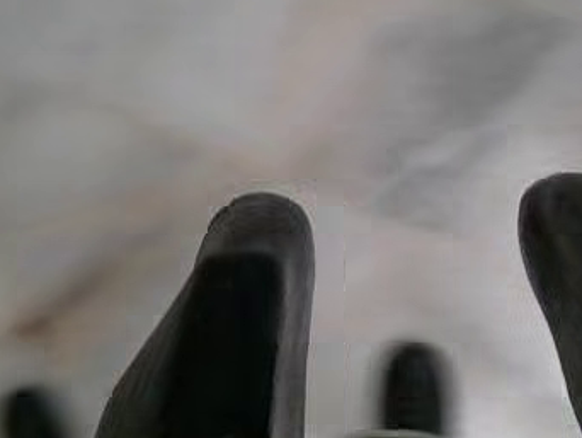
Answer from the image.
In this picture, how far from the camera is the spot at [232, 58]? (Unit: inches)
31 in
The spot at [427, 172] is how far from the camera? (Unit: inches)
27 in
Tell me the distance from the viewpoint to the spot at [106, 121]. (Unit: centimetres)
81 cm
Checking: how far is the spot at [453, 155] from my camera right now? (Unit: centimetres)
70 cm
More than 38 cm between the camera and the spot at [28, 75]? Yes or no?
yes
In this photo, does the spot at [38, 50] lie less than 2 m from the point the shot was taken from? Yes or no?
yes
